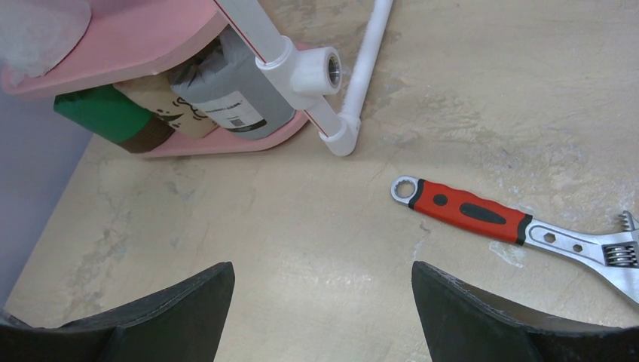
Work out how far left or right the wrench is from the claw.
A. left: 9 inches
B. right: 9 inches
B

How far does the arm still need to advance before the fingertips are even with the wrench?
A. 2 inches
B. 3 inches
B

